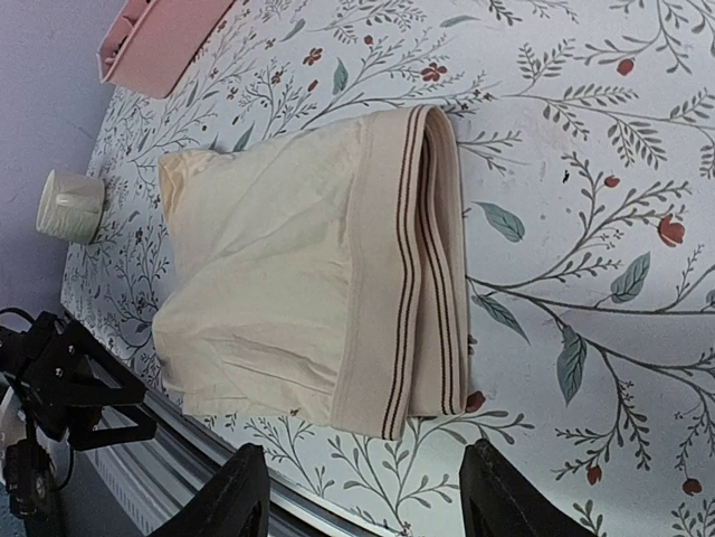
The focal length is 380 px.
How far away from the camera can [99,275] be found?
412mm

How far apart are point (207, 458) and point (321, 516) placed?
12.7 centimetres

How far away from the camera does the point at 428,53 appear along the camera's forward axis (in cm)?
19.1

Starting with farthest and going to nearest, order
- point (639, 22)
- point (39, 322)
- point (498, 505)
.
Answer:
point (39, 322)
point (639, 22)
point (498, 505)

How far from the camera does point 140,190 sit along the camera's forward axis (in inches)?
14.68

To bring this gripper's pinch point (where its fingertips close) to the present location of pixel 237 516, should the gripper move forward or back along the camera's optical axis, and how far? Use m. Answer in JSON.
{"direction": "back", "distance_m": 0.024}

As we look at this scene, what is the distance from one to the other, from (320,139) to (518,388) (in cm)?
14.8

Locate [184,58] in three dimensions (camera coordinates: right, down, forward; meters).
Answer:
(-0.200, -0.237, 0.361)

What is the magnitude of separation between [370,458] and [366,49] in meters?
0.24

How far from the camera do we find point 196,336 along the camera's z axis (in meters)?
0.24

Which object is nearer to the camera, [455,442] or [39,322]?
[455,442]

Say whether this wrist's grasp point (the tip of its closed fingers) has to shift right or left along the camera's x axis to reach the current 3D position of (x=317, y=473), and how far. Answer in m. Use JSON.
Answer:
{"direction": "left", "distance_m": 0.024}

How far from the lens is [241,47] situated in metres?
0.31

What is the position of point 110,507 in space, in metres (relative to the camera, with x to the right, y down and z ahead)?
(-0.307, 0.297, 0.332)

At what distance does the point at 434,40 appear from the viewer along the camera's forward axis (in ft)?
0.62

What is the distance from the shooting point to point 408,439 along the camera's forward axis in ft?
0.53

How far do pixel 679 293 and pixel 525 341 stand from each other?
0.07m

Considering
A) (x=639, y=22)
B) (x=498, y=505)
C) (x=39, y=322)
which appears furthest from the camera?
(x=39, y=322)

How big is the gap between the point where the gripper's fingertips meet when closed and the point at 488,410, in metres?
0.07

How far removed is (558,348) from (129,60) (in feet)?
1.48

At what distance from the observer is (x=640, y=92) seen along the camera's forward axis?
0.12 meters

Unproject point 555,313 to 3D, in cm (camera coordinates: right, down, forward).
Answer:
(7.8, 1.9, 13.7)

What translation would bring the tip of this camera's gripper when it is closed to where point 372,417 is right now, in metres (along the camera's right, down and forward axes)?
(0.004, 0.014, 0.063)

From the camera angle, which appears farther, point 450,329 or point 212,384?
point 212,384

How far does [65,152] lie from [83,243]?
10.66 inches

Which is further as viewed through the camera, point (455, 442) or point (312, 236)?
point (312, 236)

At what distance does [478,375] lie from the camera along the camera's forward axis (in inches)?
5.90
